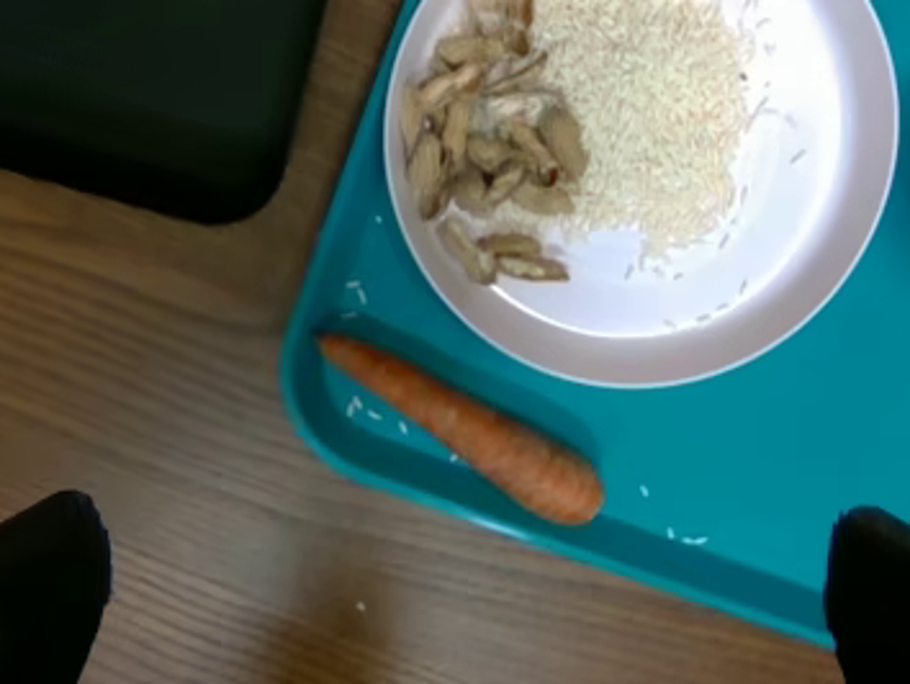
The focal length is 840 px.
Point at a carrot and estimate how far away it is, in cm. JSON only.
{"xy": [546, 477], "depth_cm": 31.8}
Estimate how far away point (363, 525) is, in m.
0.347
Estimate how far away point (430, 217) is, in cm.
31.4
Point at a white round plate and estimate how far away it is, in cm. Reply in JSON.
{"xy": [659, 322], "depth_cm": 33.1}
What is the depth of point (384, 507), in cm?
34.6
